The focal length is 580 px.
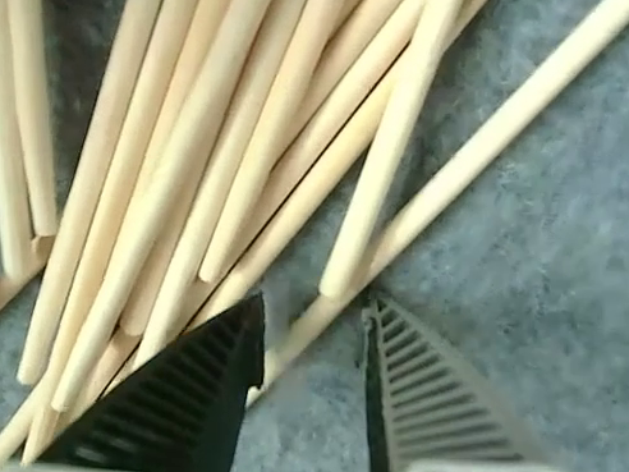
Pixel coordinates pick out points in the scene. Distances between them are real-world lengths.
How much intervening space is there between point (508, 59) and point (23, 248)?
0.337ft

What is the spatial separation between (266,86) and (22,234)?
0.199 ft

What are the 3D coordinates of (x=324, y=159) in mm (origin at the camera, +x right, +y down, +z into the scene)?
(2, -15, 110)

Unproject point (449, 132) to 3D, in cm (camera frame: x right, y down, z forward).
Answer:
(2.5, -1.9, 10.9)

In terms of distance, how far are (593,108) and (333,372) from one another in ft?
0.249

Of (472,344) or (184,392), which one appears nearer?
(184,392)

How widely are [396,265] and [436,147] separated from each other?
2.6 cm

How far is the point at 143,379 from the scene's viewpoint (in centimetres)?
9.9

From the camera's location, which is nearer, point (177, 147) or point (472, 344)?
point (177, 147)

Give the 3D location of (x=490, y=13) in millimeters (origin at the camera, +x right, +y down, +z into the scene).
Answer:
(30, -38, 100)

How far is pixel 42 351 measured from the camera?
0.133 meters

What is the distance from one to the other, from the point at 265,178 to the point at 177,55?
0.028 meters

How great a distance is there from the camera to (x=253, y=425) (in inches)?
5.56

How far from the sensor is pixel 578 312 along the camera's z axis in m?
0.121

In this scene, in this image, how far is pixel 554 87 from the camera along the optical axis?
0.333ft

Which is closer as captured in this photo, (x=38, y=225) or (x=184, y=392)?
(x=184, y=392)

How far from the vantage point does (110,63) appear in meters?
0.105

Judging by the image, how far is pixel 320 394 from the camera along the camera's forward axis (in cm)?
13.6

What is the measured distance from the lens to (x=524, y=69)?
4.05 inches

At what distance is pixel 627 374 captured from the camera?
0.411ft

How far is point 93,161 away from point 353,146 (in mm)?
51
